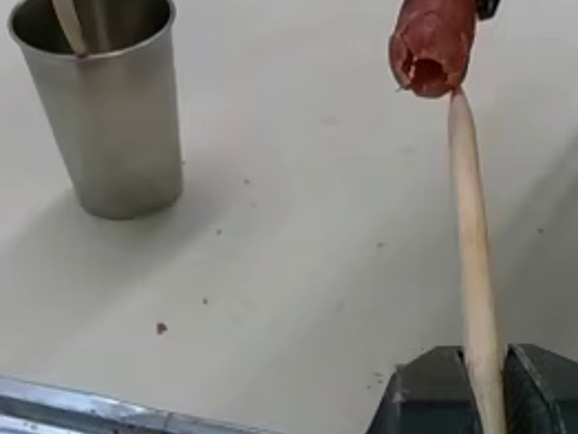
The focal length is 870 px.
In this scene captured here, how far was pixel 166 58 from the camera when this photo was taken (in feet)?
1.205

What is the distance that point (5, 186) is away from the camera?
1.409 feet

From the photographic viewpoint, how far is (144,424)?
30.6 centimetres

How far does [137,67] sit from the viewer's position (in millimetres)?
356

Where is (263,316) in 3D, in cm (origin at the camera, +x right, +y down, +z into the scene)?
(-1.0, 4.1, 35.6)

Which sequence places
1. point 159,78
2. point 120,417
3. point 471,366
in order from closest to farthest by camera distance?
1. point 471,366
2. point 120,417
3. point 159,78

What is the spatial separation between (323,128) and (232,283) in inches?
4.40

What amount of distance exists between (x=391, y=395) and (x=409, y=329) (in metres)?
0.272

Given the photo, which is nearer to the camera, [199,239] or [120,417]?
[120,417]

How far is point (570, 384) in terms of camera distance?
77mm

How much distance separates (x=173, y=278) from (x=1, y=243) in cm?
8.0

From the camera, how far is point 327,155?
1.420ft

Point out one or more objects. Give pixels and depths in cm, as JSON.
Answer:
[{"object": "brushed metal cup", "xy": [104, 93], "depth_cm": 36.1}, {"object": "pale wooden skewer", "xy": [482, 335], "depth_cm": 9.7}]

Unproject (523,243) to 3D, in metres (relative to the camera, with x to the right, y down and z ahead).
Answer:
(0.104, 0.011, 0.379)

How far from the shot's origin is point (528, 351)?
88 mm

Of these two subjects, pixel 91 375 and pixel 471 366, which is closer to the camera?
pixel 471 366

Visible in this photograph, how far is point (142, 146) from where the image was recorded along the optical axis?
1.257 ft

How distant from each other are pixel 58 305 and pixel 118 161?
65 mm
